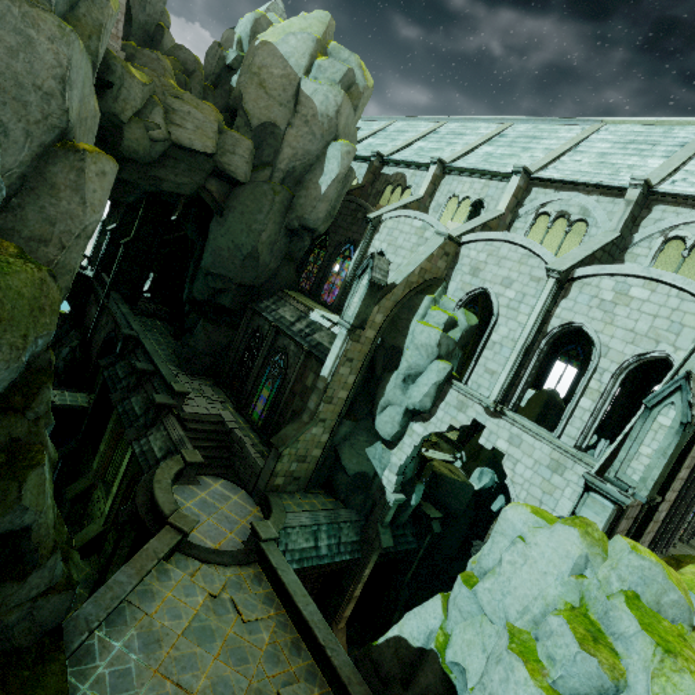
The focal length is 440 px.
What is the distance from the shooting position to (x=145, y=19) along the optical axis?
27290 mm

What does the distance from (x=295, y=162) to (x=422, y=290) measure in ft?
35.0

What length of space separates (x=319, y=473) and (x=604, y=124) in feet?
86.2

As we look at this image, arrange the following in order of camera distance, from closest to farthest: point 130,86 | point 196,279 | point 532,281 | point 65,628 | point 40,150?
1. point 40,150
2. point 65,628
3. point 130,86
4. point 532,281
5. point 196,279

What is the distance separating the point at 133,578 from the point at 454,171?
26.6 m

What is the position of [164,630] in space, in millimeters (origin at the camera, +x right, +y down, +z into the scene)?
(-5469, 8347, 13480)

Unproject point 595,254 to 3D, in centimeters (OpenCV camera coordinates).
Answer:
(1055, -408, 1947)

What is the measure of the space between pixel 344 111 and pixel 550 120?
557 inches

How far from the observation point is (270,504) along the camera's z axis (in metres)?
20.8

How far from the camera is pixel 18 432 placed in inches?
397

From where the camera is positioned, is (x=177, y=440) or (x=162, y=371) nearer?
(x=177, y=440)

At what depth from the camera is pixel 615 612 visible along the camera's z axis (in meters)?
11.1

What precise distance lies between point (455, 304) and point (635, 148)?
13.0 m

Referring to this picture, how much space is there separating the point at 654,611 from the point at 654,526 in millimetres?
6399

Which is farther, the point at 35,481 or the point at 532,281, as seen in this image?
the point at 532,281

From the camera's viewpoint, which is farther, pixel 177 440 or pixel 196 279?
pixel 196 279

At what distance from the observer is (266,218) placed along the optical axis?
24.7 m

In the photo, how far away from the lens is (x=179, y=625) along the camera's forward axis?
13.9 metres

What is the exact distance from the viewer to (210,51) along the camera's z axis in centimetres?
3181

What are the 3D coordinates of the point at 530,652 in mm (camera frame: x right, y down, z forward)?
(4191, 7039, 11232)

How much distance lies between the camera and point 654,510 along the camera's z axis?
15922 millimetres

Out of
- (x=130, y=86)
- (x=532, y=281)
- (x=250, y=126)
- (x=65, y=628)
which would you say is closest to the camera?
(x=65, y=628)

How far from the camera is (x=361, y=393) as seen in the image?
23338mm
